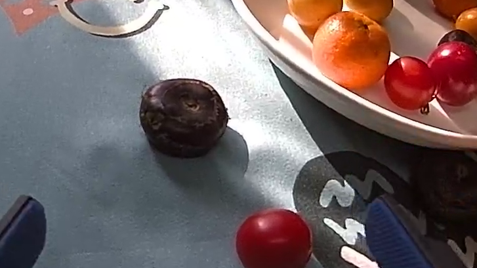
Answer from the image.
### Reading the picture as a north-up map, is the red tomato near (273, 244) further north than the dark round fruit near (182, 116)?
no

### In a horizontally flipped copy of this photo, which side of the dark round fruit near (182, 116) would the red tomato near (273, 244) be on: right or left?
left

### Which side of the photo, bottom or top, should a crop start from so that the dark round fruit near (182, 116) disappears before the red tomato near (273, 244)?
top

